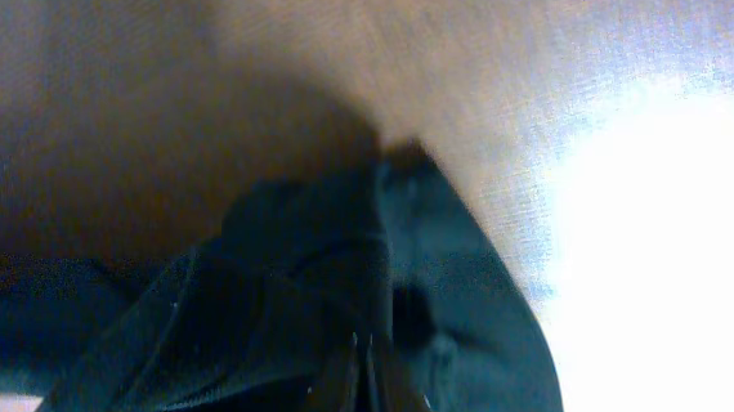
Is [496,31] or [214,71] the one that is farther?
[214,71]

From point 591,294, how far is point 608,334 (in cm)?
2.8

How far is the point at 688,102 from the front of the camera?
0.561ft

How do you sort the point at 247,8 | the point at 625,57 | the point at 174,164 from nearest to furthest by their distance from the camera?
the point at 625,57
the point at 247,8
the point at 174,164

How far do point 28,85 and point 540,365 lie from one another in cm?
33.3

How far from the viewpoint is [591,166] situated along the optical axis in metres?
0.19

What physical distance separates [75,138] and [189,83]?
0.294 feet

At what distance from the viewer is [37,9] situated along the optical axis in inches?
8.30

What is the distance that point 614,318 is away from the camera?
22.2 centimetres

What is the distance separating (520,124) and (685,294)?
122 mm

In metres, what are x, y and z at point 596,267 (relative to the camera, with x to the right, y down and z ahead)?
(0.116, 0.031, 0.211)

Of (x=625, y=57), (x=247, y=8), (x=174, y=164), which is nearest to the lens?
(x=625, y=57)

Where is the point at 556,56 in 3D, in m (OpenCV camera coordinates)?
(0.079, -0.063, 0.173)

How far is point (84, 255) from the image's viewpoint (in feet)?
0.93

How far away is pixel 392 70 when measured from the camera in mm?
189

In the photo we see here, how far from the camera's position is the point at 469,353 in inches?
9.58

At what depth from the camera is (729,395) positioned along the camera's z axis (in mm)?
227

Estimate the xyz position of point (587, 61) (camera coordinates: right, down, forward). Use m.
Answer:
(0.091, -0.060, 0.172)

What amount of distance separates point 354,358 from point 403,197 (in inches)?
5.54

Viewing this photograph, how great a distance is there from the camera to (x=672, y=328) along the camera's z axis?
0.22m

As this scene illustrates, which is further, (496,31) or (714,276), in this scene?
(714,276)
